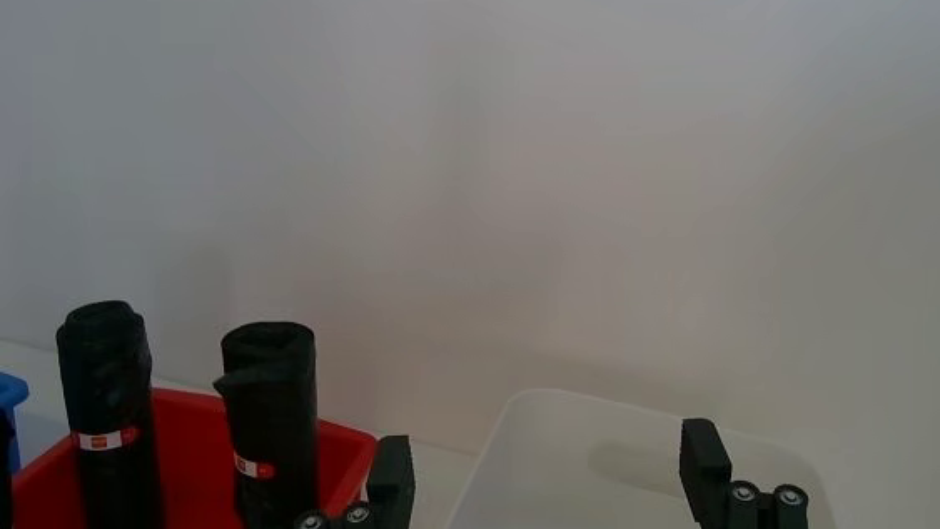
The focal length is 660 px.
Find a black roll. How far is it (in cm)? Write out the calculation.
Pixel: (264, 384)
Edge pixels: (235, 454), (316, 451)
Span in the image = √((316 - 235)² + (454 - 451)²) = 81 px
Actual span ≈ 4.3 cm
Distance = focal length × actual span / span in the image = 660 × 4.3 / 81 = 35.0 cm
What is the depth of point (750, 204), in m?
0.43
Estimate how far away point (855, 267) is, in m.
0.43
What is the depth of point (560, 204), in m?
0.46
